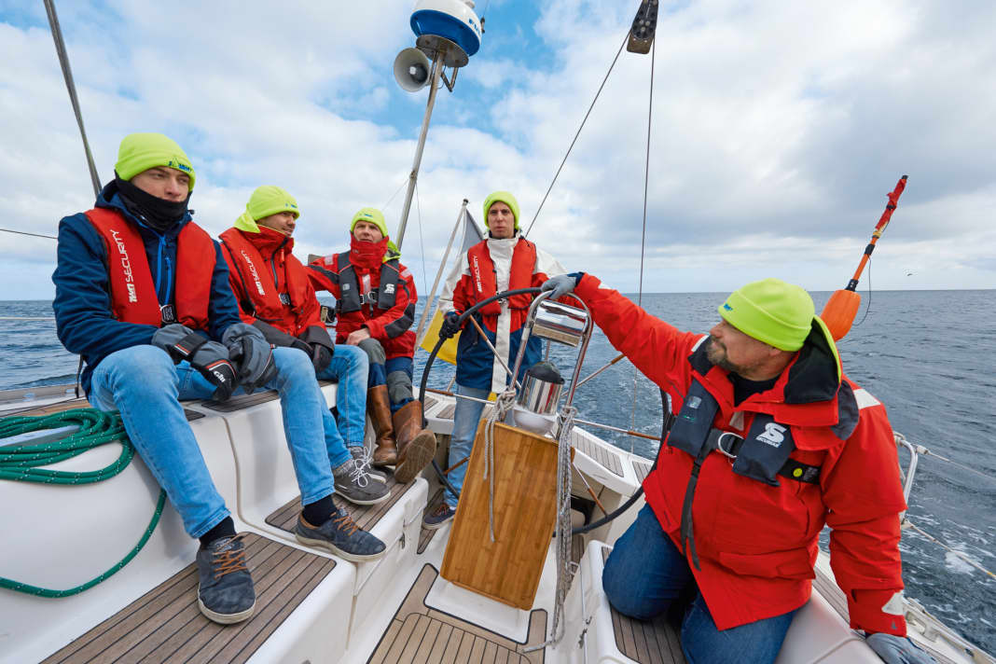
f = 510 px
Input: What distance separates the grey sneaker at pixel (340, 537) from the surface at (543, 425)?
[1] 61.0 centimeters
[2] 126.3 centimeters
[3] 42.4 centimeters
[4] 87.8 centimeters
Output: 1
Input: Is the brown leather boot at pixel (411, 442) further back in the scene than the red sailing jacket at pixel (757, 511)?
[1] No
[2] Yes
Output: 2
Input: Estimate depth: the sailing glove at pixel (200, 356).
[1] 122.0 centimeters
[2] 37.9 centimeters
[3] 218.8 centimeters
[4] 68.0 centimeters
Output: 1
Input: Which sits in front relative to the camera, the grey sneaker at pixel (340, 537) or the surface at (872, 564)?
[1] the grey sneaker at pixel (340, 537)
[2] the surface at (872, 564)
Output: 2
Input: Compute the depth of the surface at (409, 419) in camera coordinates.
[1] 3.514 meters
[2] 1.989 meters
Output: 2
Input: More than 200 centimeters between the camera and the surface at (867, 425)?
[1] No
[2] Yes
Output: 1
